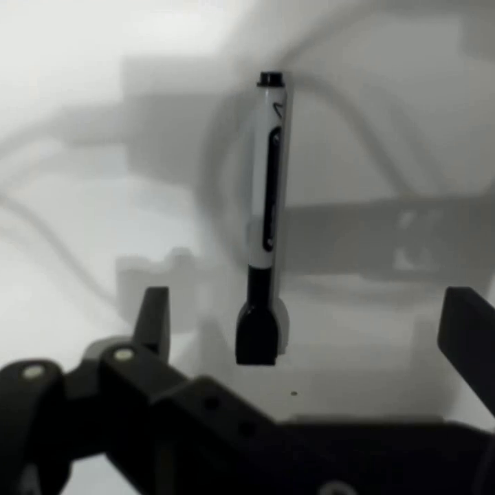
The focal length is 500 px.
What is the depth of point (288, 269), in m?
0.216
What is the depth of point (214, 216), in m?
0.206
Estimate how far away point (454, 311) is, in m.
0.151
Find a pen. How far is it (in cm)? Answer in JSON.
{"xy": [267, 179], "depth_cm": 19.4}
